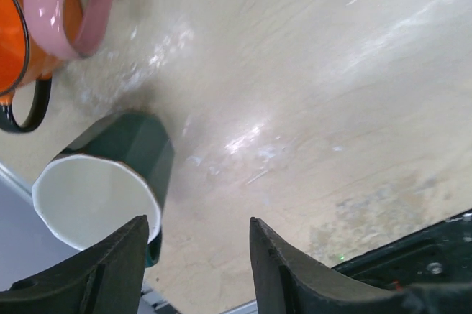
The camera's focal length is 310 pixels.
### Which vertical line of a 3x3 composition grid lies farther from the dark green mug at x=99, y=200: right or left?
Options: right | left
right

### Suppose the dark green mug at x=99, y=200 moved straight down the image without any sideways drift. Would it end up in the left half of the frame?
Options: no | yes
yes

